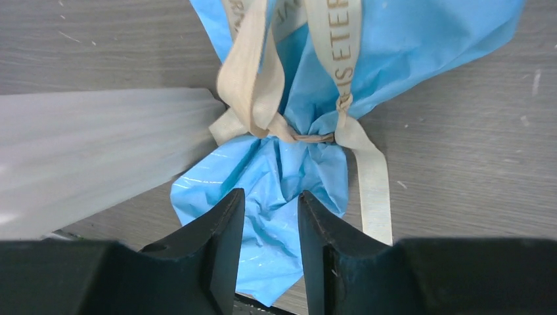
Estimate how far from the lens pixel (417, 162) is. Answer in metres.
About 0.235m.

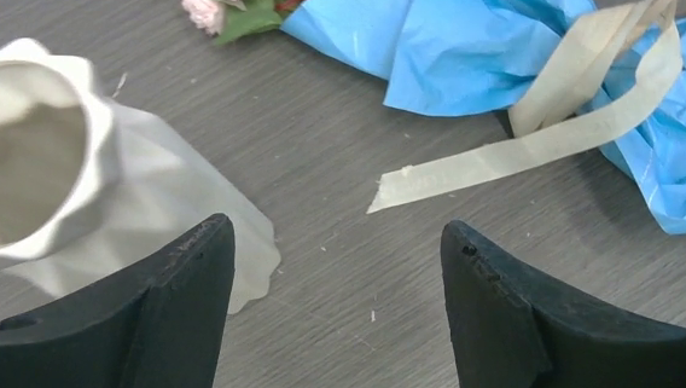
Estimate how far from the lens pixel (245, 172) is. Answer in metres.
About 0.393m.

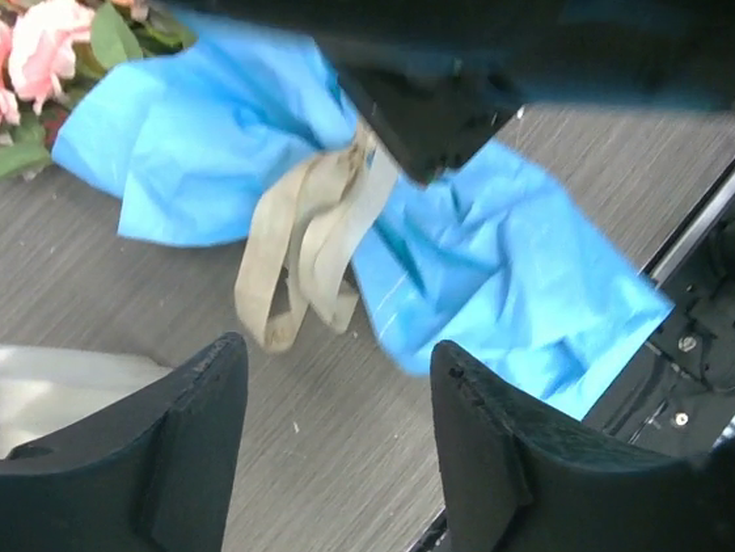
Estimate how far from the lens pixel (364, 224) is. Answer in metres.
About 0.309m.

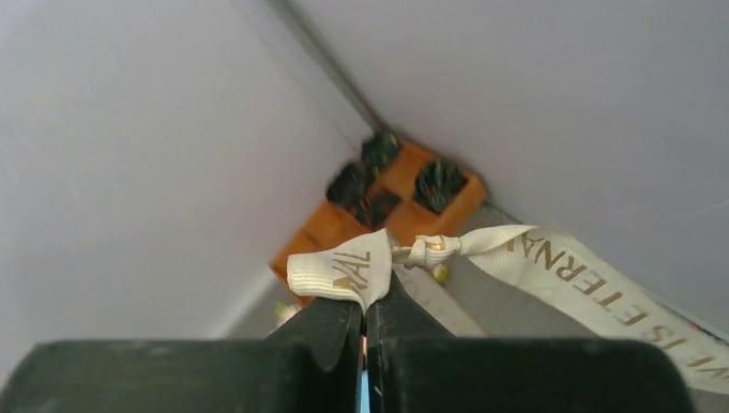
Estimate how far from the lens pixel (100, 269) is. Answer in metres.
About 0.765m.

